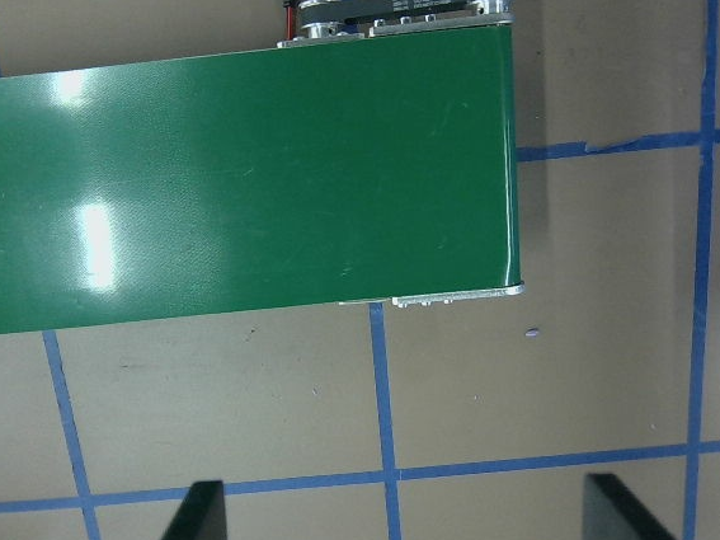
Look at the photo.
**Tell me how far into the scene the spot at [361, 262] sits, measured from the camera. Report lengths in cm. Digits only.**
35.0

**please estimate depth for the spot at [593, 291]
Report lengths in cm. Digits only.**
42.5

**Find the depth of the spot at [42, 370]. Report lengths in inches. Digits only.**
17.3

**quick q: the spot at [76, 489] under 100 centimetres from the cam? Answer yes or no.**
Yes.

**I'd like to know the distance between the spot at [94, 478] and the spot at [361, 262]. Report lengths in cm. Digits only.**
29.1

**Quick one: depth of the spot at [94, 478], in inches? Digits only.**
18.2

